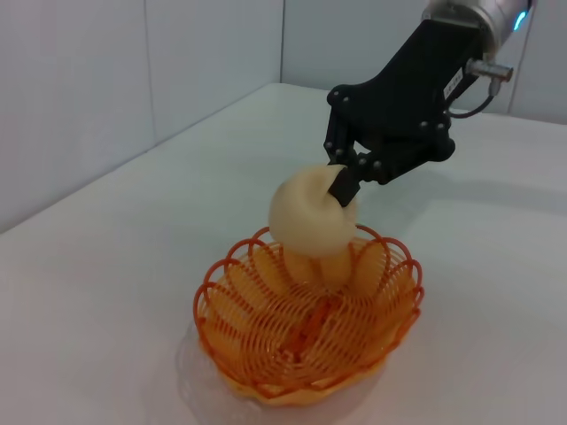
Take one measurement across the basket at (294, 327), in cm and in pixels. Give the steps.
True size ≈ 13.7 cm
Edge pixels: (194, 318), (419, 313)
Size in the image = sqrt((419 - 194)^2 + (318 - 313)^2) = 225 px
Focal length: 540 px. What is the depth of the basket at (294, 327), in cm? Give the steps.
Distance from the camera = focal length * true size / size in the image = 540 * 13.7 / 225 = 32.9 cm
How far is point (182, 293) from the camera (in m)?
0.408
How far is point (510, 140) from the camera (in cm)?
73.9
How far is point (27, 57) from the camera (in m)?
0.440
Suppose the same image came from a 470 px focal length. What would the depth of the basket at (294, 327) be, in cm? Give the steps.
Distance from the camera = focal length * true size / size in the image = 470 * 13.7 / 225 = 28.6 cm
